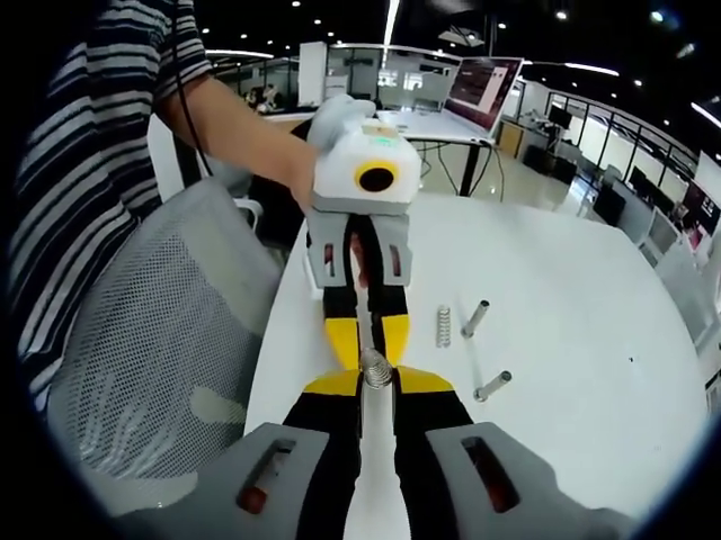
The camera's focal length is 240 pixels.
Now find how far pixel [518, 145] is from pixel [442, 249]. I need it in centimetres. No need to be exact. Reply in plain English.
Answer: A straight line from pixel [442, 249] to pixel [518, 145] would be 492 centimetres long.
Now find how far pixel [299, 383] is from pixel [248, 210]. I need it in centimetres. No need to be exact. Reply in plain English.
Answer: A straight line from pixel [248, 210] to pixel [299, 383] would be 81 centimetres long.
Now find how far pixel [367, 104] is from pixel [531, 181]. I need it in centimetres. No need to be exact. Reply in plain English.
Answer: A straight line from pixel [531, 181] to pixel [367, 104] would be 422 centimetres long.
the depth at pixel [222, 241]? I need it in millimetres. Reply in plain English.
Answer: The estimated depth of pixel [222, 241] from the camera is 236 millimetres.
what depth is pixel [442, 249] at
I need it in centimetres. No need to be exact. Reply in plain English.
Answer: Pixel [442, 249] appears at a camera distance of 39 centimetres.
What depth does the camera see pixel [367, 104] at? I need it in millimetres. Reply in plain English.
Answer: Pixel [367, 104] is at a depth of 148 millimetres.
